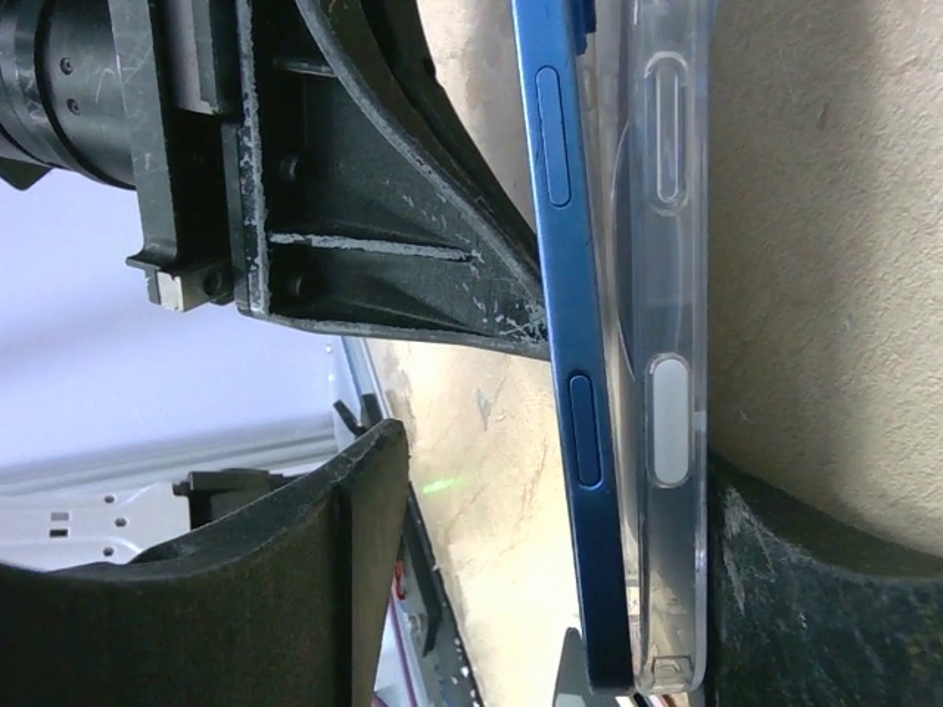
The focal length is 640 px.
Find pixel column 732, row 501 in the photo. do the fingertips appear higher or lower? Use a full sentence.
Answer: The fingertips are higher in the photo.
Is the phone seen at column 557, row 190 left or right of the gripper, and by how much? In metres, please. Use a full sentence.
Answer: Measured sideways from the fingers, the position of the phone seen at column 557, row 190 is 0.004 m to the right.
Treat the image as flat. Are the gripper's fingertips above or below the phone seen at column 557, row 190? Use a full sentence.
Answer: In the image, the gripper's fingertips are below the phone seen at column 557, row 190.
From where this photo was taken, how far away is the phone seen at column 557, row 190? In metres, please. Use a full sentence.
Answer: The phone seen at column 557, row 190 is at a depth of 0.085 m.
